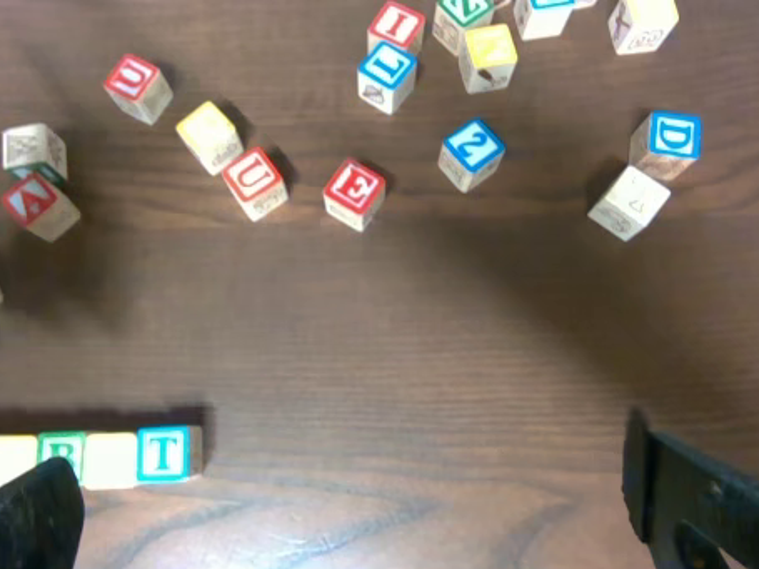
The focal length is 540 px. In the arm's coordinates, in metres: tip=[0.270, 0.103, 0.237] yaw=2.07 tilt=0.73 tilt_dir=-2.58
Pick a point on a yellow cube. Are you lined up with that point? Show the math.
Yellow cube: at (110, 449)
Where the gripper would land, going straight down: (366, 473)
Offset right in the image ≈ -0.146 m
Offset up in the image ≈ 0.011 m
Image right, in the arm's axes = (cos(yaw), sin(yaw)) = (cos(2.07), sin(2.07)) = (-0.479, 0.878)
Image up, in the arm's axes = (-sin(yaw), cos(yaw)) = (-0.878, -0.479)
Move = offset right × image right + offset up × image up = -0.146 × (-0.479, 0.878) + 0.011 × (-0.878, -0.479) = (0.060, -0.133) m
Goal = tip + move = (0.270, 0.103) + (0.060, -0.133) = (0.330, -0.030) m
Length of the move = √(0.060² + (-0.133)²) = 0.146 m
Lined up (within 0.02 m)? 0.146 ≥ 0.02, so no
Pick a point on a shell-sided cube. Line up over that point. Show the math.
Shell-sided cube: at (389, 65)
Where the gripper would land, going straight down: (366, 473)
Offset right in the image ≈ 0.019 m
Offset up in the image ≈ 0.261 m
Image right, in the arm's axes = (cos(yaw), sin(yaw)) = (cos(2.07), sin(2.07)) = (-0.479, 0.878)
Image up, in the arm's axes = (-sin(yaw), cos(yaw)) = (-0.878, -0.479)
Move = offset right × image right + offset up × image up = 0.019 × (-0.479, 0.878) + 0.261 × (-0.878, -0.479) = (-0.238, -0.108) m
Goal = tip + move = (0.270, 0.103) + (-0.238, -0.108) = (0.032, -0.005) m
Length of the move = √((-0.238)² + (-0.108)²) = 0.261 m
Lined up before moving (within 0.02 m)? 0.261 ≥ 0.02, so no
